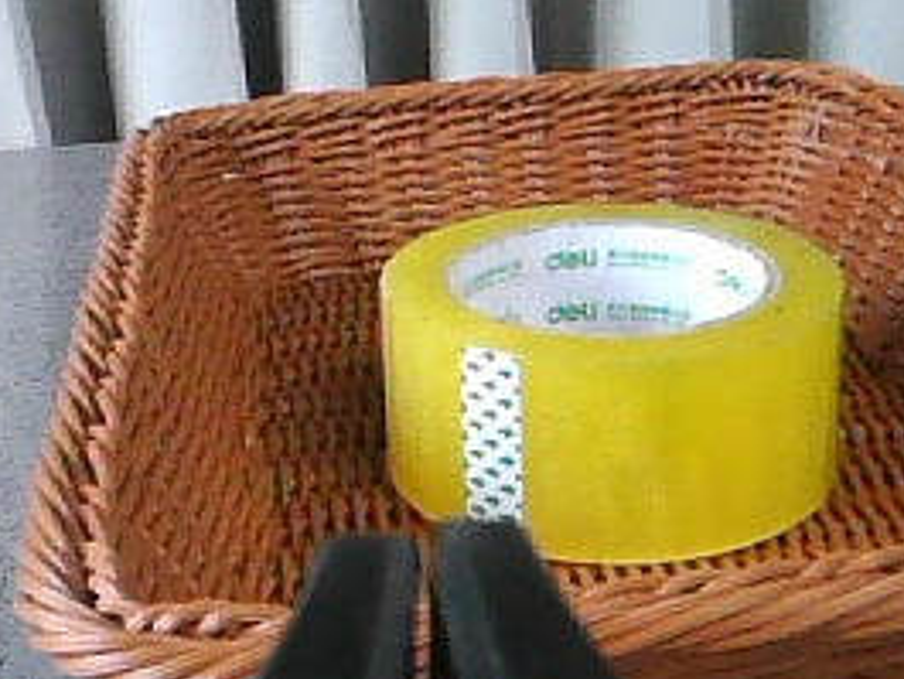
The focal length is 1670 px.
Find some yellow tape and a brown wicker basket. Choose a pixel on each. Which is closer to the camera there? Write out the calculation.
Yellow tape: pixel (612, 377), depth ~ 34.9 cm
Brown wicker basket: pixel (213, 639), depth ~ 24.2 cm
Compare the depths: 24.2 < 34.9
Answer: brown wicker basket
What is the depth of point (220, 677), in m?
0.235
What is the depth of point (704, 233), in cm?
42.2
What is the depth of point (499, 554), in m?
0.106
